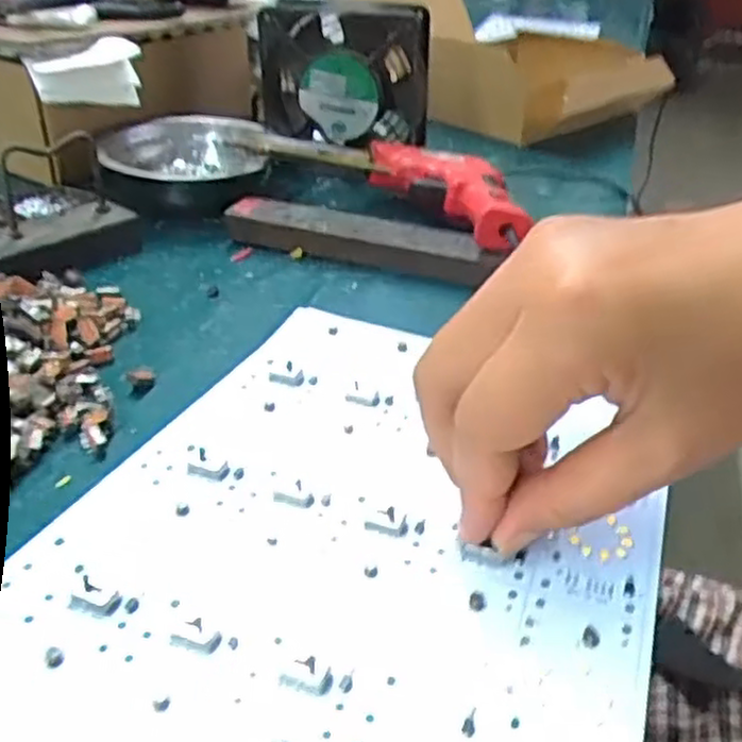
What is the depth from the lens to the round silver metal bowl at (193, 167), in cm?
55.2
